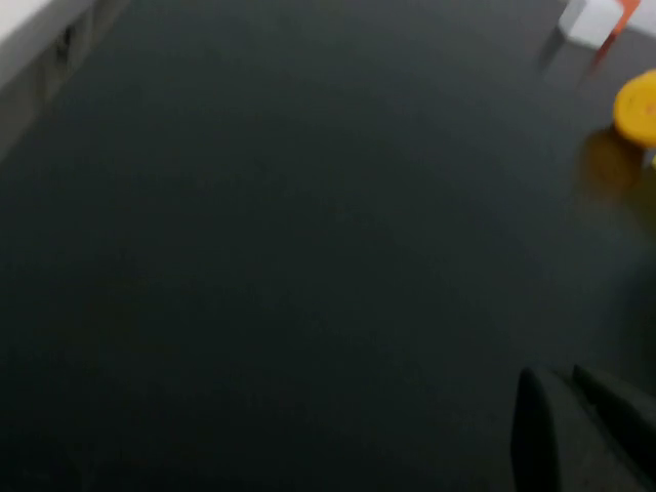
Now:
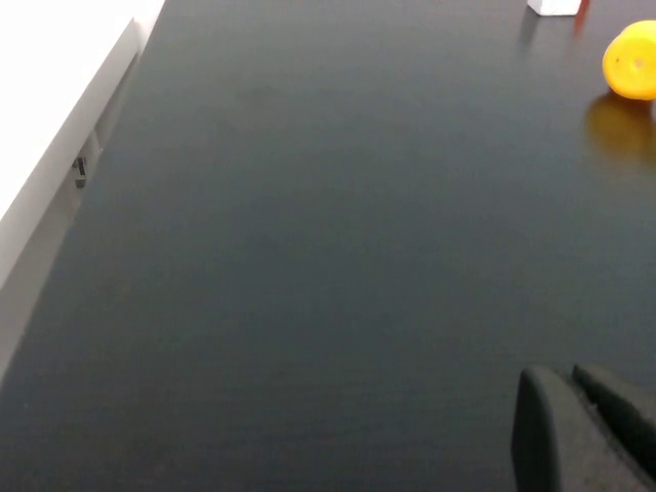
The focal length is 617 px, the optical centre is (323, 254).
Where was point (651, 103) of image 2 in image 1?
[647, 149]
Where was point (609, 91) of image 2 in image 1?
[611, 128]
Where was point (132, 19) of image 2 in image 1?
out of view
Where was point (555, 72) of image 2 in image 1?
[567, 94]
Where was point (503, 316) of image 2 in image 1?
[471, 301]
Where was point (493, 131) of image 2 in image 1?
[499, 130]
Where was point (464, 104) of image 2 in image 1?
[479, 95]
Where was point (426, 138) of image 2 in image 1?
[437, 116]
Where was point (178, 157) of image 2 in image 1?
[190, 52]
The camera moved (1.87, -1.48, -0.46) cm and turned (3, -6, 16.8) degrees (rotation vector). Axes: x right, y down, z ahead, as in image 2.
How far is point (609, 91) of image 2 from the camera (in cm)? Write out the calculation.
In image 1: (611, 128)
Lens distortion: small
Without the rotation = (611, 128) rotated by (-3, 6, -16.8) degrees = (641, 65)
Disparity in x = 641 - 609 = 32 px
Pixels from centre = 641 - 323 = 318 px
Depth = (focal length * move right - pixels from centre * move ahead) / disparity = (617 * 1.87 - 318 * (-0.46)) / 32 = (1153.79 - (-146.28)) / 32 = 1300.07 / 32 = 40.6 cm
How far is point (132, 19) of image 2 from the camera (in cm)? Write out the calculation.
In image 1: out of view, so can't triangulate
Estimated depth ~ 61.2 cm
